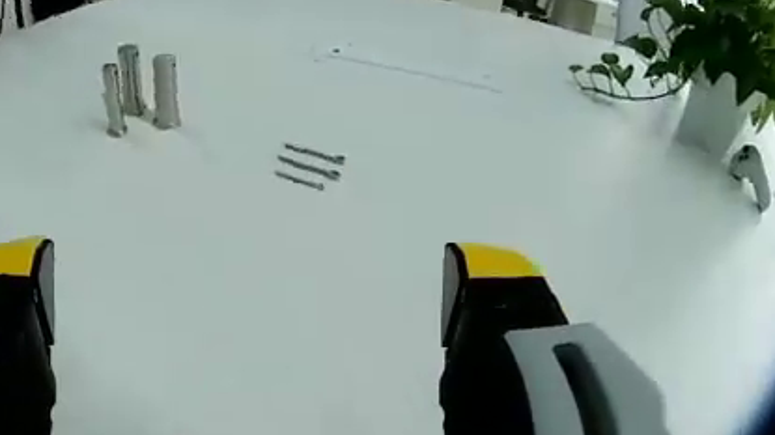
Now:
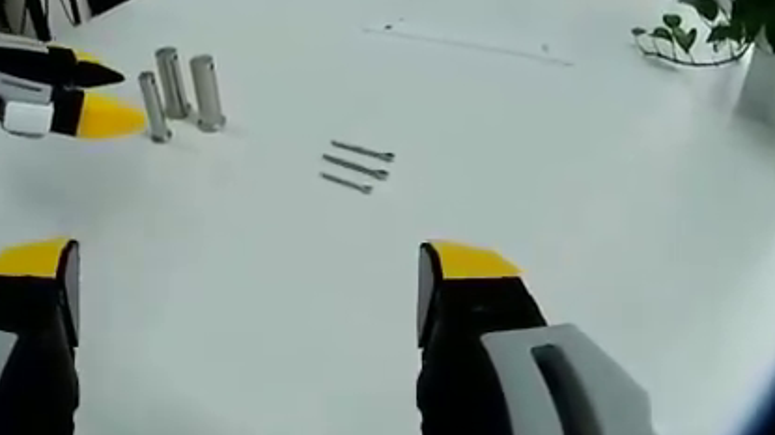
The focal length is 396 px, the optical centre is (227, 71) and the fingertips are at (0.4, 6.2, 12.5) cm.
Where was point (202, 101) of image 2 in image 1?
[160, 99]
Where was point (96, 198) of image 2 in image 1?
[56, 189]
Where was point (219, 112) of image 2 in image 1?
[176, 112]
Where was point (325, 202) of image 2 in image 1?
[281, 201]
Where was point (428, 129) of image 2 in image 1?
[378, 141]
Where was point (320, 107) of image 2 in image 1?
[272, 115]
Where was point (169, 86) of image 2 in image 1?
[128, 83]
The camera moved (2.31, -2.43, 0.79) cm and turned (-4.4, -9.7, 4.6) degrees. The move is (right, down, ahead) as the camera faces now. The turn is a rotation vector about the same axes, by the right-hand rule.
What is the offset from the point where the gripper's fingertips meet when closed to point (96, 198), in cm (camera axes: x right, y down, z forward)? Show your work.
Match in image 1: (56, 189)
Lens distortion: too large to triangulate
Depth: about 27.9 cm
Right of the camera: about -10.0 cm
Down from the camera: about 9.7 cm
From the fingertips = (right, down, depth) - fingertips = (-10.0, 9.7, 27.9) - (0.4, 6.2, 12.5) = (-10.4, 3.5, 15.4) cm
Between the fingers? no
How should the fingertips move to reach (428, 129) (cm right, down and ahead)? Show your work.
Match in image 1: (378, 141)
Lens distortion: too large to triangulate
Depth: about 30.0 cm
Right of the camera: about 16.9 cm
Down from the camera: about 4.9 cm
From the fingertips = (right, down, depth) - fingertips = (16.9, 4.9, 30.0) - (0.4, 6.2, 12.5) = (16.5, -1.3, 17.5) cm
Between the fingers? no
